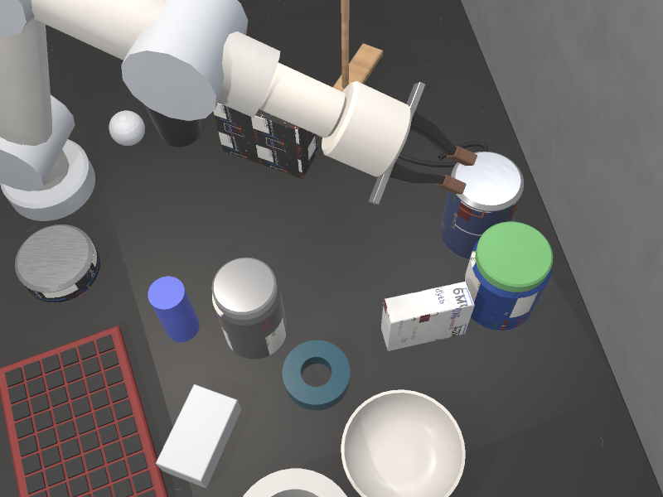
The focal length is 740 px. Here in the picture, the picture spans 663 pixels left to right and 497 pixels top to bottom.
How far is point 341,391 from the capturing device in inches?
28.96

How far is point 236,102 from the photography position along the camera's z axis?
600mm

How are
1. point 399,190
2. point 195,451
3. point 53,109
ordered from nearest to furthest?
point 195,451 → point 53,109 → point 399,190

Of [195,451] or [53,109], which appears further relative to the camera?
[53,109]

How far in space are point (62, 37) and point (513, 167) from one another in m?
0.649

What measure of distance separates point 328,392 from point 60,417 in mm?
267

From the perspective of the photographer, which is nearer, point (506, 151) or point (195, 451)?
point (195, 451)

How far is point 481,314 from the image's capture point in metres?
0.764

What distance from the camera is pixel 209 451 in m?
0.695

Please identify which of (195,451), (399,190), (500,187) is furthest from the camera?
(399,190)

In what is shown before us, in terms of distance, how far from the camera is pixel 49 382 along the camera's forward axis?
2.459ft

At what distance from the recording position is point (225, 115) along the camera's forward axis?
0.843m

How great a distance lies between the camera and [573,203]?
1191 millimetres

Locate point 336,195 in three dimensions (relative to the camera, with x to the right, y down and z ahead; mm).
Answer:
(6, -64, 876)

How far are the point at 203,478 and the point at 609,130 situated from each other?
2.362ft

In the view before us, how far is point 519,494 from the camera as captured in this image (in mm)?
702

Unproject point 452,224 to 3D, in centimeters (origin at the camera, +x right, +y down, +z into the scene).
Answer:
(13.0, -2.5, 78.9)

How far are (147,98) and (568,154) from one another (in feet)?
2.565

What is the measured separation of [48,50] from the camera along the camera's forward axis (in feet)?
3.293

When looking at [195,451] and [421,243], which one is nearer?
[195,451]

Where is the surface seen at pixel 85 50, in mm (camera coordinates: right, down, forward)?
(-334, -270, 1002)

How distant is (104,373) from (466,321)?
375mm

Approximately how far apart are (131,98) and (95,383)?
0.393m
